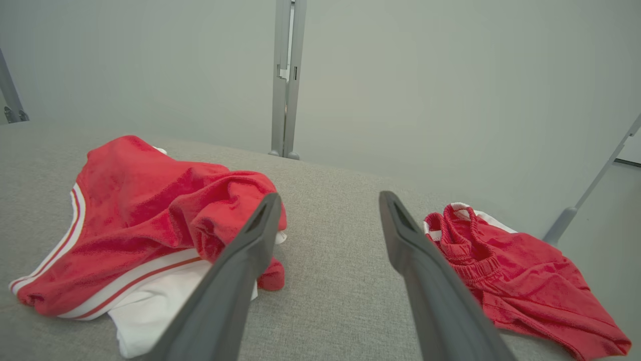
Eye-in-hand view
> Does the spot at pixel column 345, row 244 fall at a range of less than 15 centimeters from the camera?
no
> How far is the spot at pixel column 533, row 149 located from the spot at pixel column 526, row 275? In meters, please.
~0.658 meters
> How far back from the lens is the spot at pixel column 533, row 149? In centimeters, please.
~70.4 centimeters
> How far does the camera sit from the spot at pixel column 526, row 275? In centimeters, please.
~23.8 centimeters
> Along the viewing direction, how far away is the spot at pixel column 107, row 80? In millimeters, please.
~778 millimeters
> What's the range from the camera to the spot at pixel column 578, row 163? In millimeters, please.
~698 millimeters
